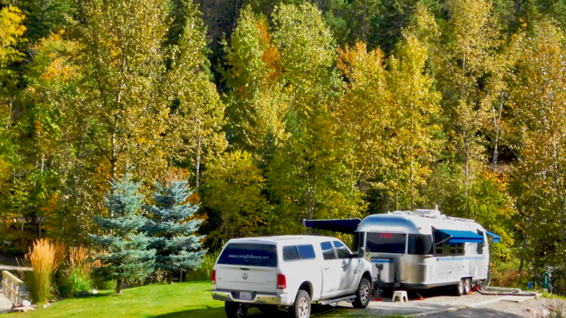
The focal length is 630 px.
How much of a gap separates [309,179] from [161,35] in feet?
41.7

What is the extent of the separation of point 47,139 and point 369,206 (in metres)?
24.6

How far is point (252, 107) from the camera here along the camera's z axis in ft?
156

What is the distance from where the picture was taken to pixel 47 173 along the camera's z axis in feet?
155

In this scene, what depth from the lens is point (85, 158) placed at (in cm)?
3181

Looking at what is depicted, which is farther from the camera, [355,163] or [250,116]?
[250,116]

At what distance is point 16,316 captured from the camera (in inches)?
685

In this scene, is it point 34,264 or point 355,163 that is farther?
point 355,163

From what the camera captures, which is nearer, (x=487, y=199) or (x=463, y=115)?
(x=487, y=199)

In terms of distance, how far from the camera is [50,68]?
53.7m

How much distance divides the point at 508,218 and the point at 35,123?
37.9 meters

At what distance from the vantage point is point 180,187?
28378mm

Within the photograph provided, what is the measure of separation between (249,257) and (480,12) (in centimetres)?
3471

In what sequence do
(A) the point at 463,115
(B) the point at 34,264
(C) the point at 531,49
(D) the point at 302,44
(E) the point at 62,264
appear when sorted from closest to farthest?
(B) the point at 34,264
(E) the point at 62,264
(C) the point at 531,49
(A) the point at 463,115
(D) the point at 302,44

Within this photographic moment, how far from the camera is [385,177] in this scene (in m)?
37.5

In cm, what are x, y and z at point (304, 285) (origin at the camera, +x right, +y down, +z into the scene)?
(51, 300, 1481)

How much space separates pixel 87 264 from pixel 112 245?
316cm

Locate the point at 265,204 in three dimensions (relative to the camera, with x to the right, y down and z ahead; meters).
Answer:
(-1.08, 2.76, 37.82)

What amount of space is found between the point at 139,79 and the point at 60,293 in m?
9.99

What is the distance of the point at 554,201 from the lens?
103 feet

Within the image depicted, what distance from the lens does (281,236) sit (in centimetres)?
1564

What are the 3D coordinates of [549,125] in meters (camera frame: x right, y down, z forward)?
(13.47, -1.72, 31.95)

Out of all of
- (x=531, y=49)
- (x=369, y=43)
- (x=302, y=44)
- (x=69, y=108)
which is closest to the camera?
(x=69, y=108)
